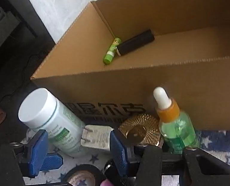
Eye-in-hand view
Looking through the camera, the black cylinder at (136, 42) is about 417 mm away.
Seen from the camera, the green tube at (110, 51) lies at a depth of 438 mm.
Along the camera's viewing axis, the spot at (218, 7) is 324 mm out.
